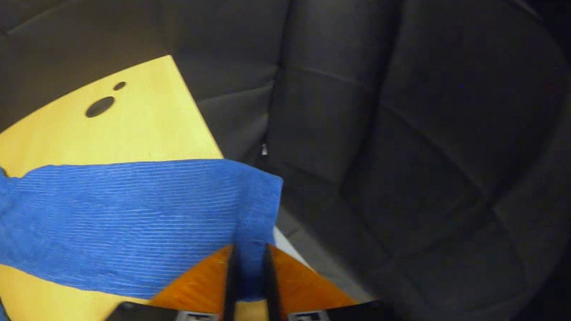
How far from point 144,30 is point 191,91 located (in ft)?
0.68

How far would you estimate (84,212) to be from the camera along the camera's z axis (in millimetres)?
133

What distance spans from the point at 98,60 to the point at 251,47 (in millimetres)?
345

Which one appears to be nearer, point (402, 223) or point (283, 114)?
point (402, 223)

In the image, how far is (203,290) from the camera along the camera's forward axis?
8.2cm

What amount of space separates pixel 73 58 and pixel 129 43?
123 mm

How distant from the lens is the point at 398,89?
382 mm

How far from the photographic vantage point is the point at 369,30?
0.35 metres

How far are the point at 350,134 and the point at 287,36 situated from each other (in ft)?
1.00

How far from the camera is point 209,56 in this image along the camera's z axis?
43.8 centimetres

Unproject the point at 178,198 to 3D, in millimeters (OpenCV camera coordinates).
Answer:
(-82, 34, 161)

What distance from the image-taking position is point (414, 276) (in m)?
0.51

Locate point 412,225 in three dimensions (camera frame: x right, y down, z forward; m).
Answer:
(0.318, 0.174, 0.476)

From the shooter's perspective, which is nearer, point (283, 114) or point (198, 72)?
point (198, 72)

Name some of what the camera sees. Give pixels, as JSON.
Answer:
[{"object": "table", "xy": [133, 121]}]

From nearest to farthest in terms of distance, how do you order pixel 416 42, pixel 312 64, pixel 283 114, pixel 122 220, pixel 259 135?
1. pixel 122 220
2. pixel 416 42
3. pixel 312 64
4. pixel 283 114
5. pixel 259 135

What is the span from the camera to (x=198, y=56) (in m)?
0.42

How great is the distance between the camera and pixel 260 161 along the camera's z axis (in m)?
0.86
